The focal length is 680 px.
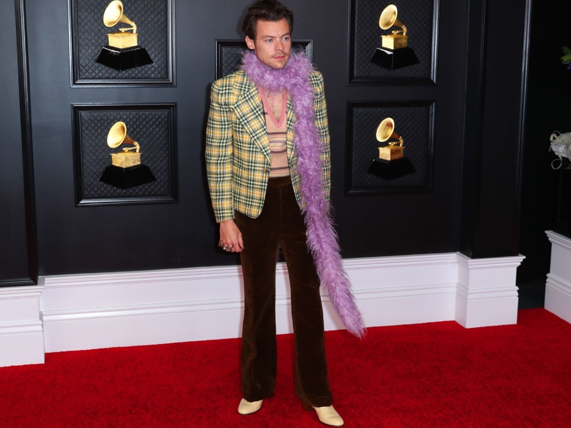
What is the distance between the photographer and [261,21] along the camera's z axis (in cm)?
240

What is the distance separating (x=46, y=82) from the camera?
122 inches

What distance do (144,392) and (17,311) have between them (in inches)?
29.4

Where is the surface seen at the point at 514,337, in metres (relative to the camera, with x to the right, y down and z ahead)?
(1.18, 0.64, 3.50)

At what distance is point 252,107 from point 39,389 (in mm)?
1552

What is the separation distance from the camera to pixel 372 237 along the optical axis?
3.60 m

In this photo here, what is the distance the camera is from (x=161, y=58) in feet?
10.5

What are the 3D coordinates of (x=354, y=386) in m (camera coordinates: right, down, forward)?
(0.30, 0.75, 2.97)

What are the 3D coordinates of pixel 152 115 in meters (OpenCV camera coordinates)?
(-0.63, -0.47, 3.24)

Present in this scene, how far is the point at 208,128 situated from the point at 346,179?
113cm

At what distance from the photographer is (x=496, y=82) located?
3.47 meters

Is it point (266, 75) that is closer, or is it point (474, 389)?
point (266, 75)

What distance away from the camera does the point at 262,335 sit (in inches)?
105

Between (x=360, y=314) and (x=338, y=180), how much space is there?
0.96m

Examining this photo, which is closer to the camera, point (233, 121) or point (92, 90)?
point (233, 121)

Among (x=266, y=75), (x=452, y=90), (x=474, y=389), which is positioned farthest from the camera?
(x=452, y=90)

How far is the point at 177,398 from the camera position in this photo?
287 cm

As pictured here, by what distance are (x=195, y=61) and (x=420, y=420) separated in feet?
6.19

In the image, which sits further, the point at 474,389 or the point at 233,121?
the point at 474,389

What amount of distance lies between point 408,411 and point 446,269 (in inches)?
45.4

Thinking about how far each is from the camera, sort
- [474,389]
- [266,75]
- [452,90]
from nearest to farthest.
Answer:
[266,75]
[474,389]
[452,90]

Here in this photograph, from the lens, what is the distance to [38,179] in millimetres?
3187

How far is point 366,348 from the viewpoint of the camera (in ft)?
11.0
